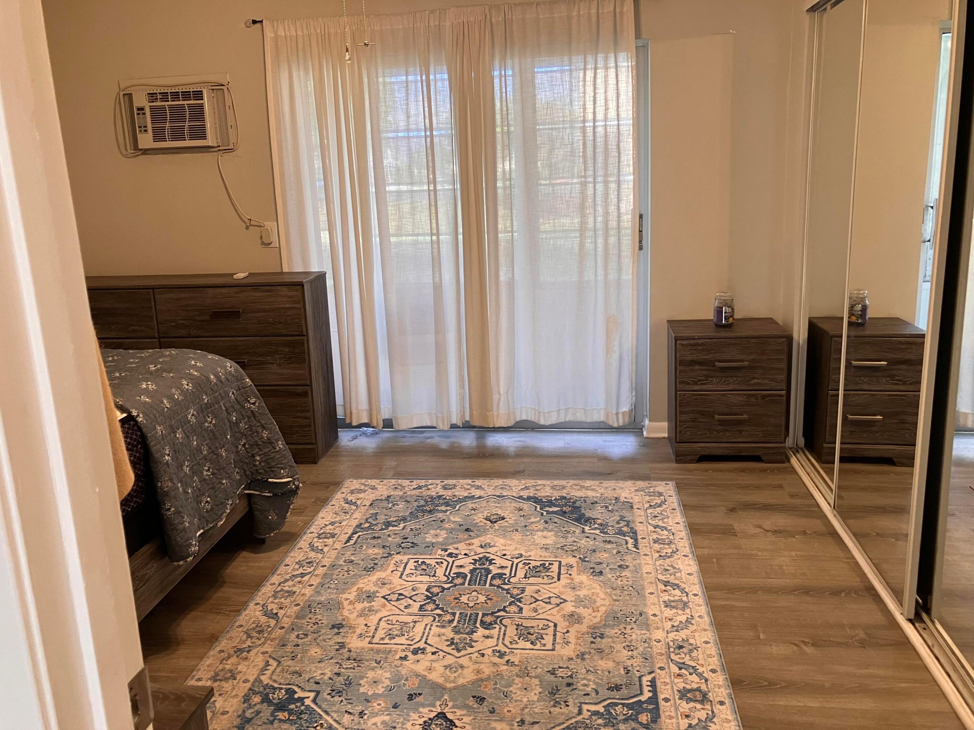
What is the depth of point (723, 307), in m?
3.803
